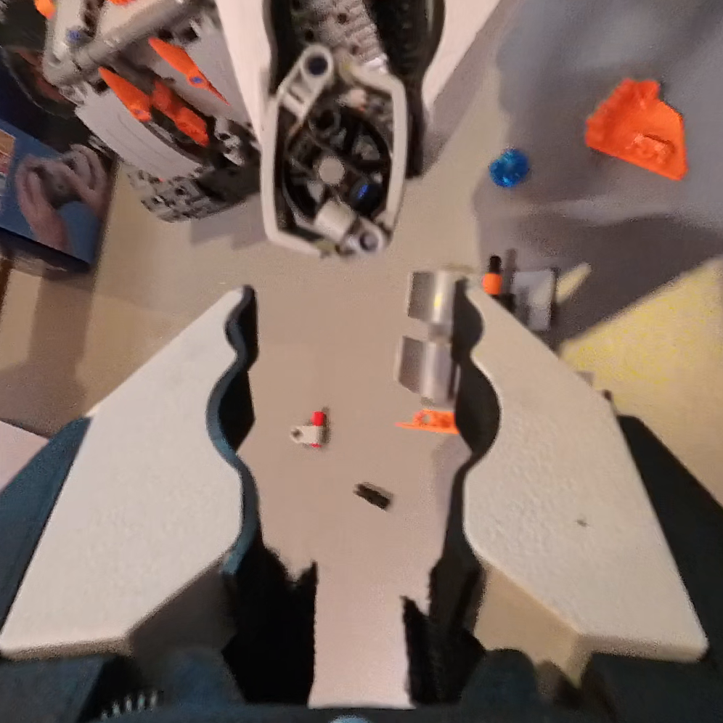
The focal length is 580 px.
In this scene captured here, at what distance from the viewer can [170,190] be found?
11.69 inches

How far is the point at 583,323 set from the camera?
0.721 ft

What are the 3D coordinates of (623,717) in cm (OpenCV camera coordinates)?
(2.5, 3.4, 5.6)

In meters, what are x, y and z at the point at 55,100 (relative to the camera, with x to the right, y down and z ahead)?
(-0.187, -0.159, 0.351)

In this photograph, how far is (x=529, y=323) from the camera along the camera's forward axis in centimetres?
22.9

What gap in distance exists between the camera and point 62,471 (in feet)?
0.27

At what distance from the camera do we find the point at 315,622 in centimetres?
25.0

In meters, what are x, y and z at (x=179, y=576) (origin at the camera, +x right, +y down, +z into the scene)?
(-0.021, 0.025, 0.068)

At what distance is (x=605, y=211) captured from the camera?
22.4 centimetres

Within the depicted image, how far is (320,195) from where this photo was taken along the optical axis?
5.41 inches

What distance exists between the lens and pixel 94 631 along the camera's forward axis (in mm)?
63

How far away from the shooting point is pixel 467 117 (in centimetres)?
26.2
